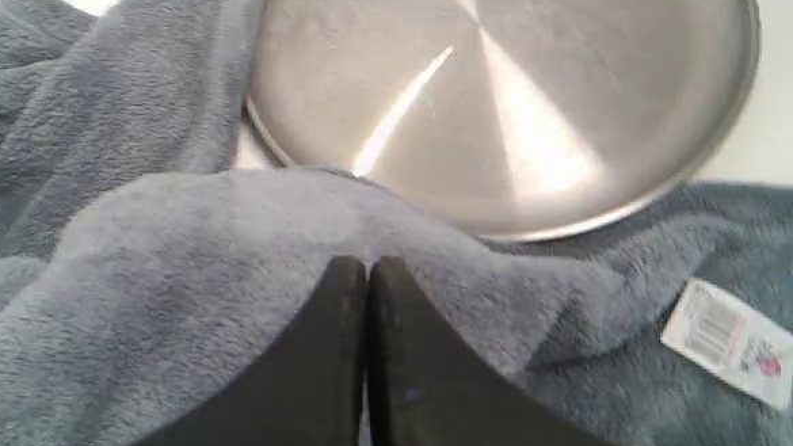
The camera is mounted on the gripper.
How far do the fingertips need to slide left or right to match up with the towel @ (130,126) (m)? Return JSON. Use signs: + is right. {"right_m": -0.108}
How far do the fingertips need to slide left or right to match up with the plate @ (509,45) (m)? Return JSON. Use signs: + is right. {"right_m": 0.081}
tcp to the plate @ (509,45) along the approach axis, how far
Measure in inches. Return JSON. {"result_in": 9.8}
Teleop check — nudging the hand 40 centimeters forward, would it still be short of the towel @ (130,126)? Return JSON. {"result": false}
